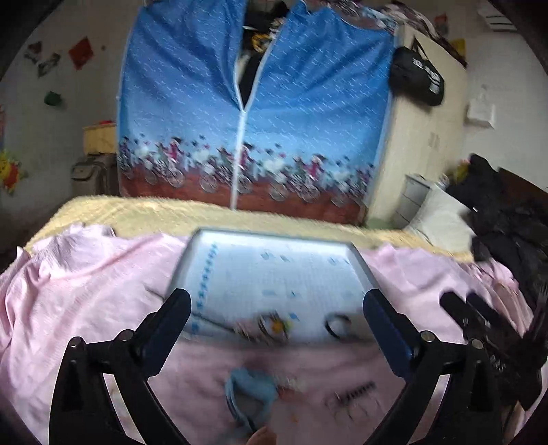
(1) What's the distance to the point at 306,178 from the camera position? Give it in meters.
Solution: 1.060 m.
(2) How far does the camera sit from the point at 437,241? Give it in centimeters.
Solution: 68.5 cm.
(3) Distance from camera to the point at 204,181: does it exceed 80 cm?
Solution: Yes.
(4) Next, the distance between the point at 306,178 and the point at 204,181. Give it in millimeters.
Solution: 534 mm.
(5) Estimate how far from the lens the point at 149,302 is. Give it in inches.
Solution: 10.3 in.
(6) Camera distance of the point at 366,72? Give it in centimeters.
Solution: 80.4 cm.
